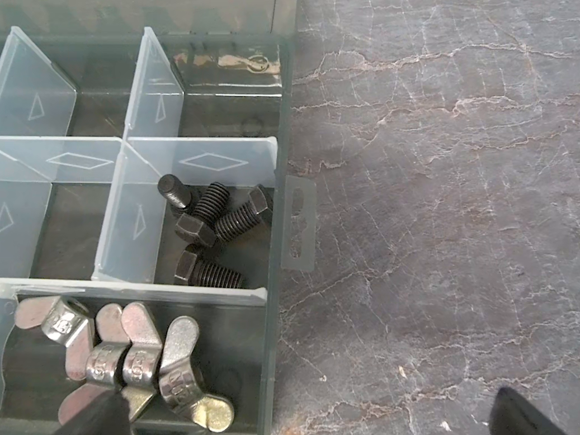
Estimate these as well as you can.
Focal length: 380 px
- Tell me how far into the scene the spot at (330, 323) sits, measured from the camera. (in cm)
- Somewhere near 20.4 centimetres.
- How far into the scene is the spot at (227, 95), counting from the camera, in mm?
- Approximately 245 millimetres.
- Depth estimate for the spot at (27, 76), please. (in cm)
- It's about 21.3 centimetres away.
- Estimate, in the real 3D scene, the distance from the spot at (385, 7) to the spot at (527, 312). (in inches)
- approx 8.2 inches
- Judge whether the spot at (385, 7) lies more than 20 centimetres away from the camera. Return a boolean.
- True
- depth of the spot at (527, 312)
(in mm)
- Close to 197 millimetres.
